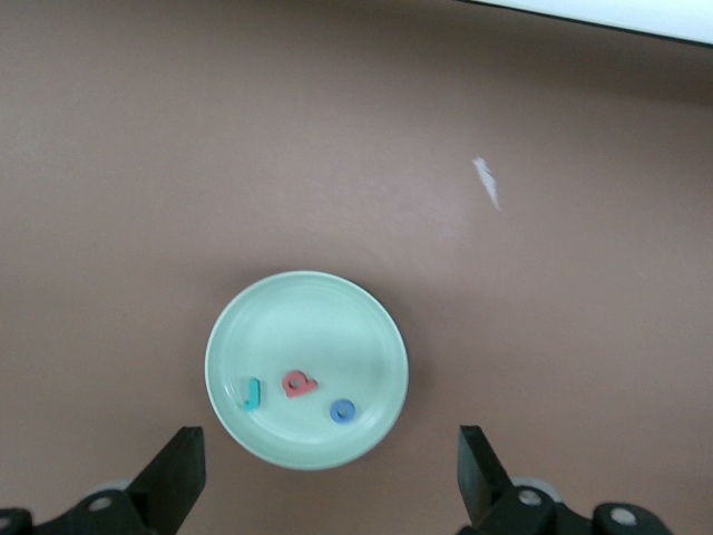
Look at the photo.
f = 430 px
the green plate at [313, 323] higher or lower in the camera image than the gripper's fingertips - Higher.
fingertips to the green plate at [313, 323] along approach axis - 273 mm.
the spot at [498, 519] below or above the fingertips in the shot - Below.
